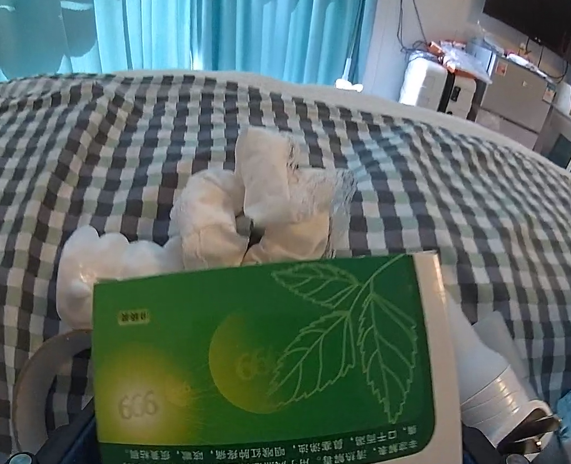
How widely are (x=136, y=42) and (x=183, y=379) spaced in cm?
138.7

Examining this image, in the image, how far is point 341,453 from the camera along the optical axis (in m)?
0.058

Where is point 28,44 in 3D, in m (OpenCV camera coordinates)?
(-0.604, -0.503, 0.571)

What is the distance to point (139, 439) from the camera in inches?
2.23

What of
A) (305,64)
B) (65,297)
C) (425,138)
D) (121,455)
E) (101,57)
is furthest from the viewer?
(305,64)

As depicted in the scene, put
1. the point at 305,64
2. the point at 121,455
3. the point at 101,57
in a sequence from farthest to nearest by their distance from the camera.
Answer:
1. the point at 305,64
2. the point at 101,57
3. the point at 121,455

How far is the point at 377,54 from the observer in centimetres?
167.5

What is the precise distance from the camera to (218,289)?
7.0 centimetres

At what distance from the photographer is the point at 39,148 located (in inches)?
7.04

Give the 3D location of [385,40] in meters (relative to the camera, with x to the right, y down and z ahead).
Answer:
(0.548, -1.070, 1.614)

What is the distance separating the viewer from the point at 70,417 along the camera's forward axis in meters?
0.121

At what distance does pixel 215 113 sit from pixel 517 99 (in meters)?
1.695

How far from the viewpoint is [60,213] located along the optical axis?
162mm

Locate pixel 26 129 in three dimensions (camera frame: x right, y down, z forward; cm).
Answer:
(-18.0, -8.3, 18.6)

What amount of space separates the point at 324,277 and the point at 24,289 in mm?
155

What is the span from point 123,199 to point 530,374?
0.234 metres

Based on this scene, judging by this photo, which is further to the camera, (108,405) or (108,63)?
(108,63)

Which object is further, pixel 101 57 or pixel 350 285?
pixel 101 57

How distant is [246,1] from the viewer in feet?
5.323

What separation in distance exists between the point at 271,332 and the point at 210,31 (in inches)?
81.49

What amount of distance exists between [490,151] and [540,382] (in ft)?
0.659

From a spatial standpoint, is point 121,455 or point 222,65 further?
point 222,65

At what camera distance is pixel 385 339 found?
68 mm
